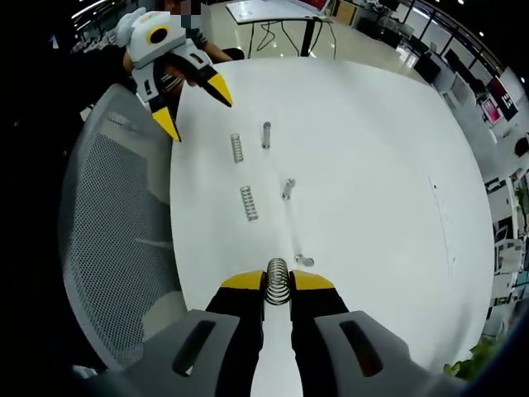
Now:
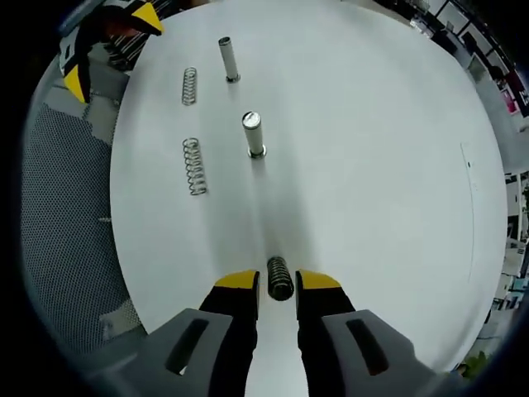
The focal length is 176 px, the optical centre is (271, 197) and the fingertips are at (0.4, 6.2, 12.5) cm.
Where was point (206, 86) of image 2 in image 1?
[249, 150]
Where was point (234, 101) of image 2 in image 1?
[269, 161]
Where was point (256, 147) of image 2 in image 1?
[286, 191]
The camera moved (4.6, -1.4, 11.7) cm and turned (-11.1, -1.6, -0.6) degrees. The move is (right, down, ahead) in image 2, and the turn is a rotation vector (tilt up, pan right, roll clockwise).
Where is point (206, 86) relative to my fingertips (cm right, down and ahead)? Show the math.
In image 1: (249, 150)
Lens distortion: too large to triangulate
Estimated depth ≈ 16.3 cm
Right of the camera ≈ -7.5 cm
Down from the camera ≈ -12.7 cm
Offset = (right, down, depth) - fingertips = (-7.5, -12.7, 16.3) - (0.4, 6.2, 12.5) = (-7.9, -18.9, 3.8) cm
Between the fingers? no
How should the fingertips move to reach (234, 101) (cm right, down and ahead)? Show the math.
In image 1: (269, 161)
Lens distortion: too large to triangulate
Estimated depth ≈ 16.1 cm
Right of the camera ≈ -3.8 cm
Down from the camera ≈ -10.0 cm
Offset = (right, down, depth) - fingertips = (-3.8, -10.0, 16.1) - (0.4, 6.2, 12.5) = (-4.2, -16.2, 3.6) cm
Between the fingers? no
